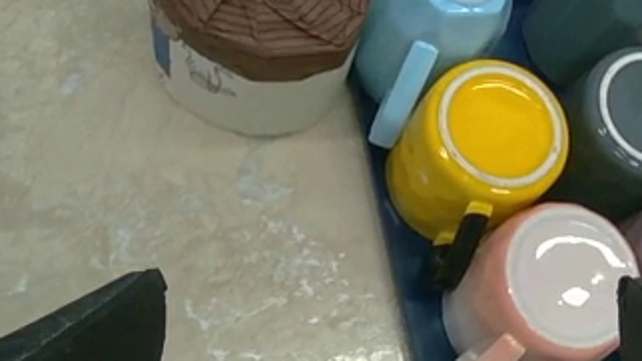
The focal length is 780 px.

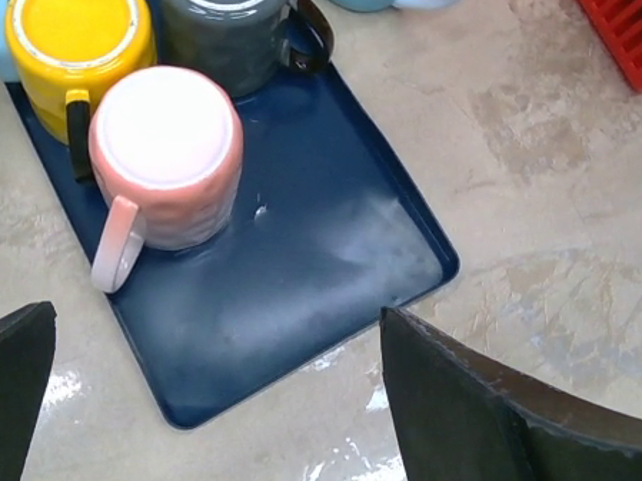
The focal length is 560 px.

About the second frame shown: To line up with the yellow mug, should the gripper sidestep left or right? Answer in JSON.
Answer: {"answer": "left"}
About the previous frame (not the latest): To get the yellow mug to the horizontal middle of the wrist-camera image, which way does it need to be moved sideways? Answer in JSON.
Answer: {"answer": "left"}
